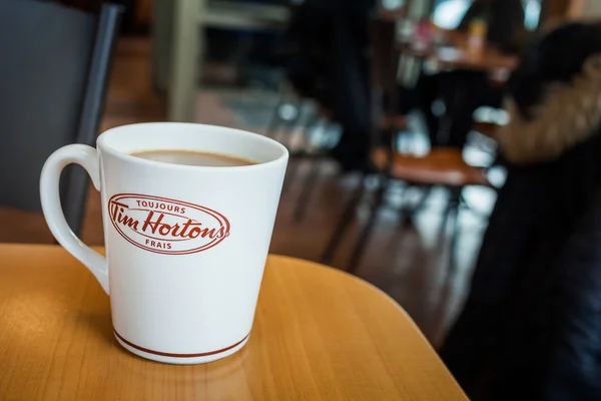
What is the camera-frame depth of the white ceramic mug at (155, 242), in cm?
34.0
